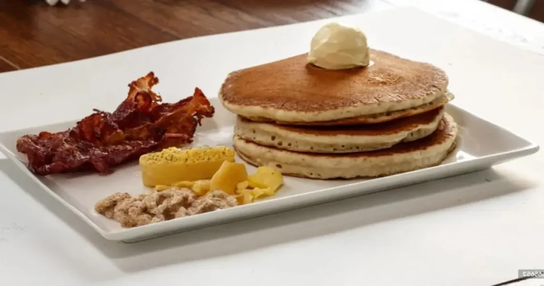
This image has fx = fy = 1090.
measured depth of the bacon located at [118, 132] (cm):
70.9
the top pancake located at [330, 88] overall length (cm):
14.6
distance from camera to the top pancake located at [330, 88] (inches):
27.2
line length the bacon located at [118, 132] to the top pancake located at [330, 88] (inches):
5.6
